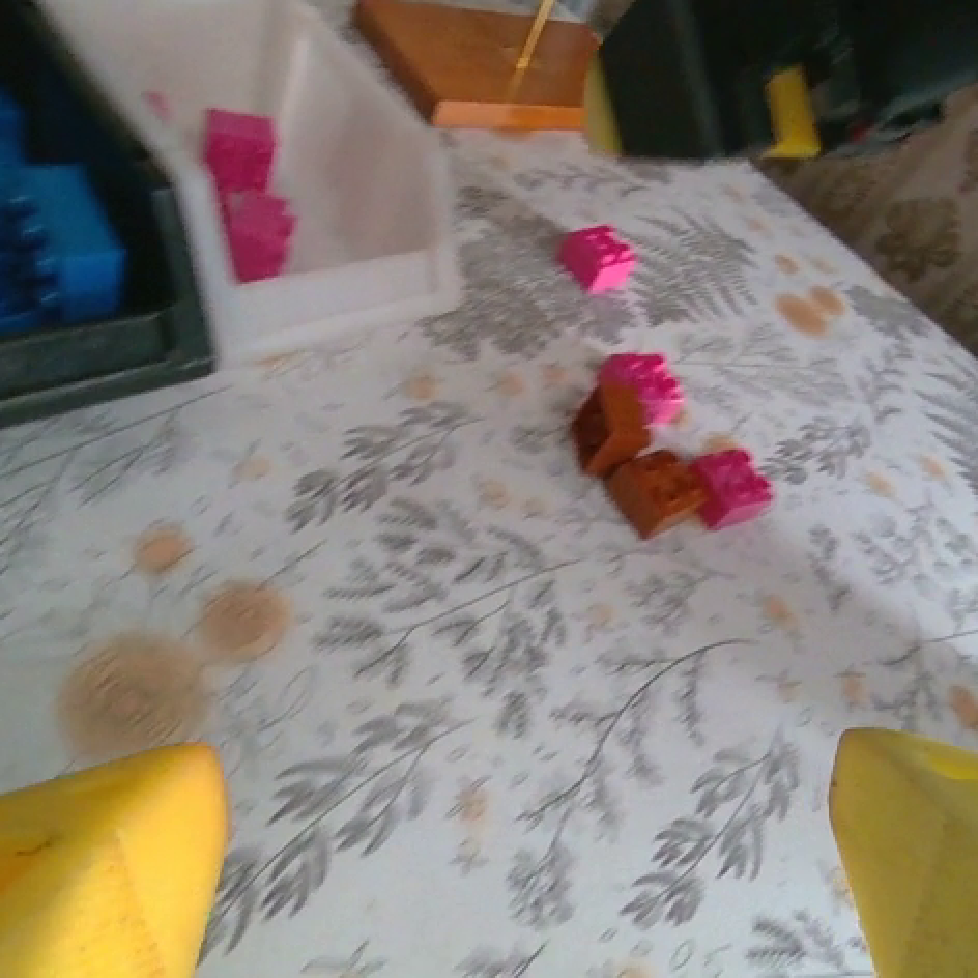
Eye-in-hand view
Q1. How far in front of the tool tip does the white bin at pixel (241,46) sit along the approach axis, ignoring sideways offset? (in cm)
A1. 37 centimeters

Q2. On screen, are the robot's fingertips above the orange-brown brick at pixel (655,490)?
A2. no

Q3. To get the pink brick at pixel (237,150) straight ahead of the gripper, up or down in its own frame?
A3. up

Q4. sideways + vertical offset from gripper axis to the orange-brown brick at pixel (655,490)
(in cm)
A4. 6 centimeters right, 9 centimeters down

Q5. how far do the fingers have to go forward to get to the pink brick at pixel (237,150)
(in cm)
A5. 33 centimeters

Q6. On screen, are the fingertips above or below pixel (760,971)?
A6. above

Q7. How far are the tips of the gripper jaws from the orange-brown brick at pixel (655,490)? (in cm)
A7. 27 centimeters

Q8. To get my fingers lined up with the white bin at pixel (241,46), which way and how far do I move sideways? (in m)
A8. 0.14 meters left

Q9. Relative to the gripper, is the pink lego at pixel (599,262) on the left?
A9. no

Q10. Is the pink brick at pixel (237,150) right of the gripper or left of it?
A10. left

